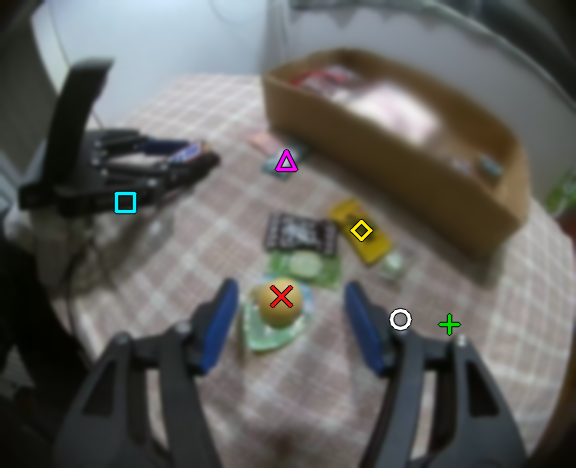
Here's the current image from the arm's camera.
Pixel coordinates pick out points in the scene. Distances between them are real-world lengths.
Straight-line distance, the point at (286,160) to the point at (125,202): 5.4 inches.
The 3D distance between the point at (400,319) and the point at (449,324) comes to 1.7 inches.
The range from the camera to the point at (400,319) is 4.9 inches.
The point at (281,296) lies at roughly 4.8 inches from the camera.
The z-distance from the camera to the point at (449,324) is 4.6 inches.
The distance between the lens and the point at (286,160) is 7.6 inches.
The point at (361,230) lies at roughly 5.9 inches from the camera.
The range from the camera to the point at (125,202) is 4.8 inches.
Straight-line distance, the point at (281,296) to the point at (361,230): 2.9 inches.
